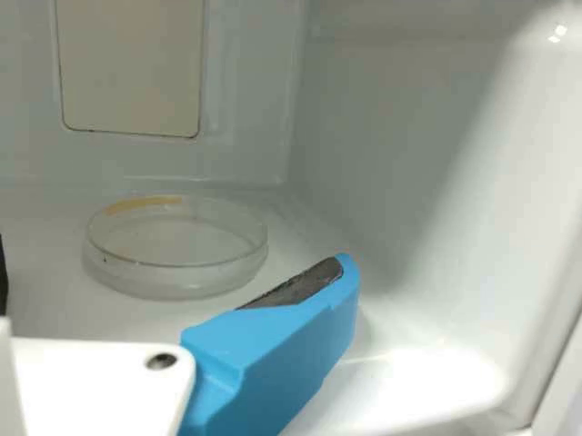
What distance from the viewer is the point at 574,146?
125 mm

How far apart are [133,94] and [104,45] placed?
0.116 ft

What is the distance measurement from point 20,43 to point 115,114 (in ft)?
0.23

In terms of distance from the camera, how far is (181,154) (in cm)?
32.4

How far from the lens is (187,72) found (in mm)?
303

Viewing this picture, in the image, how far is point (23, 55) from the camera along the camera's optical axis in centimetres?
27.6

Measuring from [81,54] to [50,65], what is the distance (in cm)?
2.2

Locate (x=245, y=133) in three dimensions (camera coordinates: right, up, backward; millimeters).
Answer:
(-37, 67, -329)

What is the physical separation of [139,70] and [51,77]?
0.06 m

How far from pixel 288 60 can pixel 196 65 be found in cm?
6.9

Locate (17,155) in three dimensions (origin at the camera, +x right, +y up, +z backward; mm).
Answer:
(-197, 44, -297)

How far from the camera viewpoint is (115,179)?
31.7 cm

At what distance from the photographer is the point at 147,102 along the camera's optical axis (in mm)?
304

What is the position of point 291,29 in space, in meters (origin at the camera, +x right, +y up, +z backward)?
(0.001, 0.142, -0.310)

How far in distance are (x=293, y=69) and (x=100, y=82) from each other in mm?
141

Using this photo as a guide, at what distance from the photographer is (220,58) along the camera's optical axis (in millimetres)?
306

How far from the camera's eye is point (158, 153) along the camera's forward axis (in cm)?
32.0

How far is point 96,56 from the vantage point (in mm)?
286
